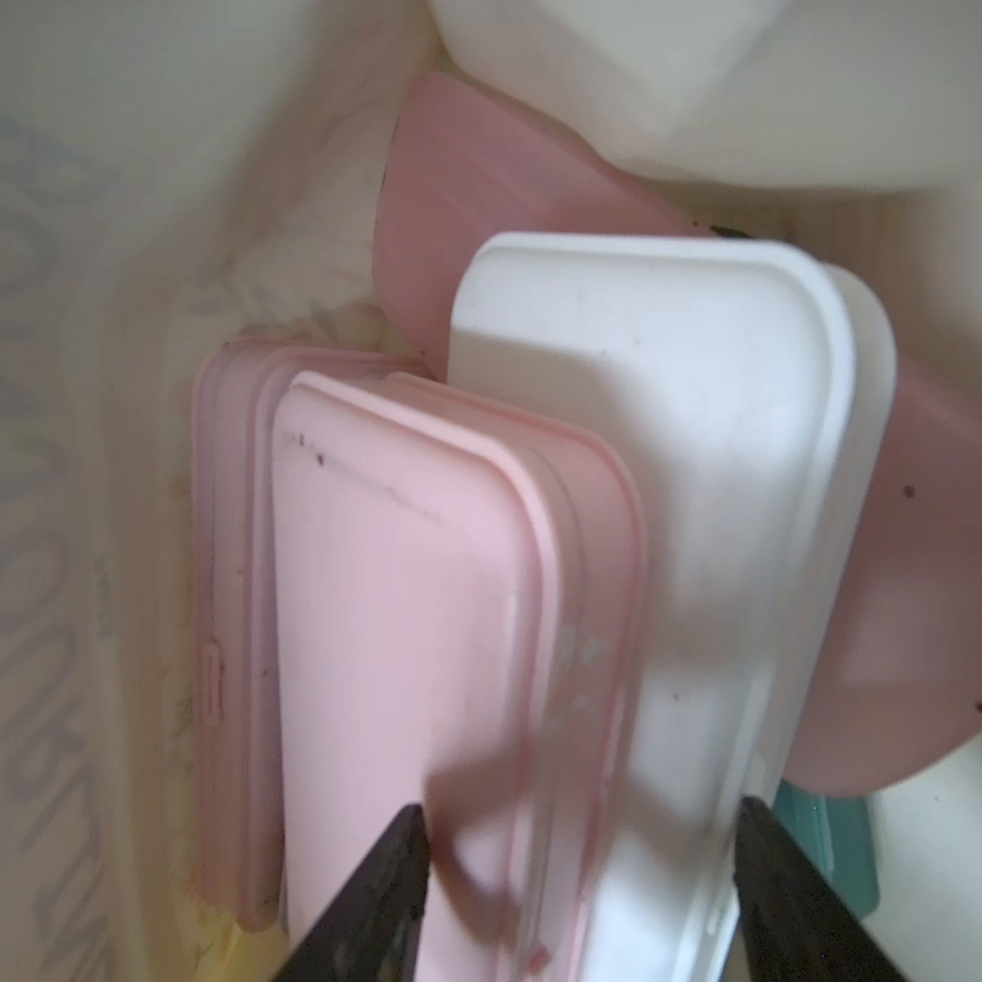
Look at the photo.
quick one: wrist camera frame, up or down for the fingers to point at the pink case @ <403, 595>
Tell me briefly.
Nudge it up.
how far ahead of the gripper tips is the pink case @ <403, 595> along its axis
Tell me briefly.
It's 1.1 cm.
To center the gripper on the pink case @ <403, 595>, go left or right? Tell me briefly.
Left, that's it.
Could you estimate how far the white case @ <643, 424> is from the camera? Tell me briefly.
About 8.7 cm.
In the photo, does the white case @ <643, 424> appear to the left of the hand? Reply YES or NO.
NO.
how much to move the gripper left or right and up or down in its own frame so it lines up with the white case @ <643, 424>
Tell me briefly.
Move 1.1 cm to the right and 6.0 cm up.
